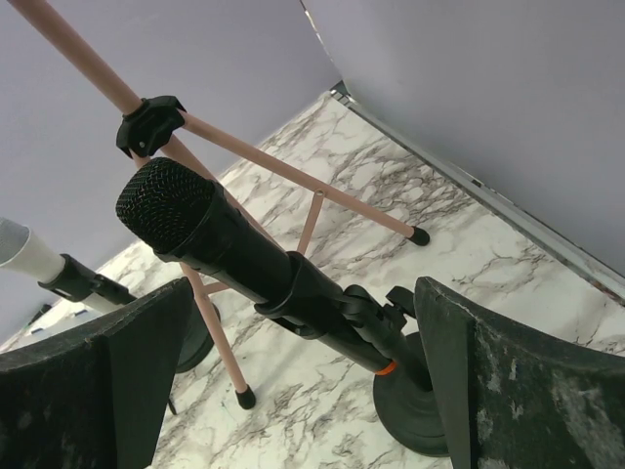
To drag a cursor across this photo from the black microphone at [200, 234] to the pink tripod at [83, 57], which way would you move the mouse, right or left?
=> left
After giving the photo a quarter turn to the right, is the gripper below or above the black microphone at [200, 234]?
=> below
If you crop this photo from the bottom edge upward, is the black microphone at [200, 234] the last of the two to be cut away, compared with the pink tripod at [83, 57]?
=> no
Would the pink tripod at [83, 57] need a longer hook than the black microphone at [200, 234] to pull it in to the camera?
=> yes
